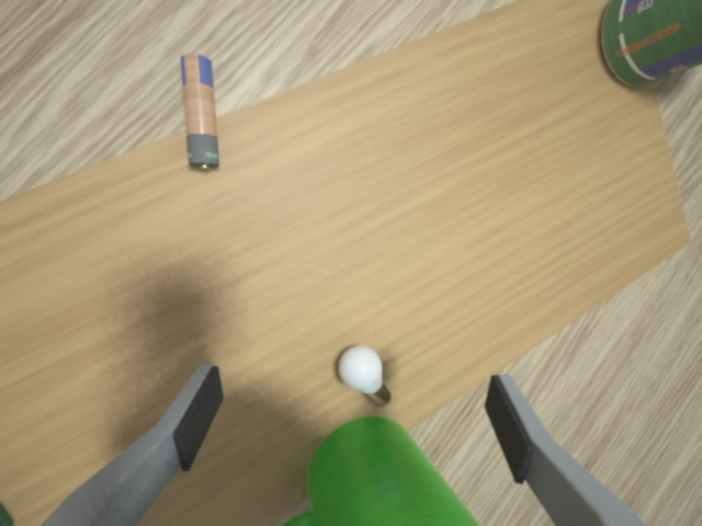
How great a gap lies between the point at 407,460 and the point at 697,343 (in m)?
0.300

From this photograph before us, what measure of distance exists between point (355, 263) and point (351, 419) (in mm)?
98

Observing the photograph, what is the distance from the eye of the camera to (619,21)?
8.97 inches

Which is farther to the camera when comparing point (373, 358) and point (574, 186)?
point (574, 186)

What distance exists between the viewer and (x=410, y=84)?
0.686 ft

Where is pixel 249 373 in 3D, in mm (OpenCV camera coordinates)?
(-57, 62, 199)

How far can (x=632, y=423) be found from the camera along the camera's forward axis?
0.956 ft

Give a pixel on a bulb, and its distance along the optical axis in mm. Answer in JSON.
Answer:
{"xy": [364, 374], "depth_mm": 192}

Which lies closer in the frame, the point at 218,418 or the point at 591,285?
the point at 218,418

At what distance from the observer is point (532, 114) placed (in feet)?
0.770

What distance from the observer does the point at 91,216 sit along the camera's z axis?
170 millimetres

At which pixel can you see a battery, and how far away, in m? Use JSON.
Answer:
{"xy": [200, 111], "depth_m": 0.166}

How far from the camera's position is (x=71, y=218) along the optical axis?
16.8cm

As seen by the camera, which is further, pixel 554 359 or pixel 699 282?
pixel 699 282

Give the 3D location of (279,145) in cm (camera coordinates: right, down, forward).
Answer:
(-3.9, -6.4, 19.1)

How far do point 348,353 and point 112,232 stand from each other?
0.136 m

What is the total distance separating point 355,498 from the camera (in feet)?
0.539

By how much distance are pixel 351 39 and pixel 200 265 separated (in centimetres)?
15.1

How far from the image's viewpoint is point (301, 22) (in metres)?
0.189
